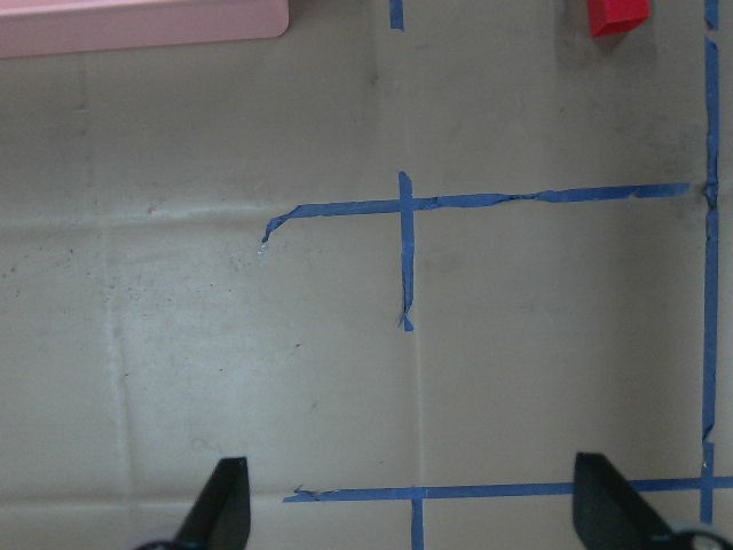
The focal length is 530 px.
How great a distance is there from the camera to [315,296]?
437mm

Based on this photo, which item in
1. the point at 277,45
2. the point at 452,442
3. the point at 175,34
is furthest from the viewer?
the point at 452,442

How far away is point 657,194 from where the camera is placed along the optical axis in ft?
1.368

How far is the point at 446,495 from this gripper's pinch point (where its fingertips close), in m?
0.322

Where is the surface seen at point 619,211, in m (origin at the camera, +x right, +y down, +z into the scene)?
(0.197, -0.050, 0.419)

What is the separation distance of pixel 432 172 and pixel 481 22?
11.9cm

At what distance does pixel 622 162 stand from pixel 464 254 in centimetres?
14.1

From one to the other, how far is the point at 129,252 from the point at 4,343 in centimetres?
13.8

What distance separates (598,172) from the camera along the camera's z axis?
1.368 feet

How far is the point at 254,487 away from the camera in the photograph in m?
0.456

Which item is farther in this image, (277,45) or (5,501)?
(5,501)

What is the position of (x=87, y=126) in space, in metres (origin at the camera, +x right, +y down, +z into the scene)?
(-0.227, -0.120, 0.430)

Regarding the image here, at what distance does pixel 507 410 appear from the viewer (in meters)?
0.440

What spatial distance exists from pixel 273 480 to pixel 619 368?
303 millimetres

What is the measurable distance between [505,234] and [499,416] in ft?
0.493

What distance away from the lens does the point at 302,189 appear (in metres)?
0.428

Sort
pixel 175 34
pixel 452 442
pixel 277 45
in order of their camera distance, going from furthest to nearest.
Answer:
pixel 452 442 > pixel 277 45 > pixel 175 34

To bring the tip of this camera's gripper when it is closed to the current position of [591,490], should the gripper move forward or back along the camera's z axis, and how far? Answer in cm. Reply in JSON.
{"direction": "back", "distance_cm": 2.7}

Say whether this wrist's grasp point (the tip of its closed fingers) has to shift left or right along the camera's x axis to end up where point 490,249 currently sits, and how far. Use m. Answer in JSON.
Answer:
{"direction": "right", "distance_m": 0.086}

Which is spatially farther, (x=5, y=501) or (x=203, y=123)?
(x=5, y=501)

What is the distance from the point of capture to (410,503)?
452mm

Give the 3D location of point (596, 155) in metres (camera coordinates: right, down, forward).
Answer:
(0.177, -0.094, 0.416)

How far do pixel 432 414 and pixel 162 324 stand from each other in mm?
237

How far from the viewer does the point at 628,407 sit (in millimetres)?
435

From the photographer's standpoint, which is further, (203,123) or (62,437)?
(62,437)

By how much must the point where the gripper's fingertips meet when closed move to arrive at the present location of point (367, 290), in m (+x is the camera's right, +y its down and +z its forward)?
(-0.013, -0.045, 0.274)

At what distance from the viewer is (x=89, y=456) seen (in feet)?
1.507
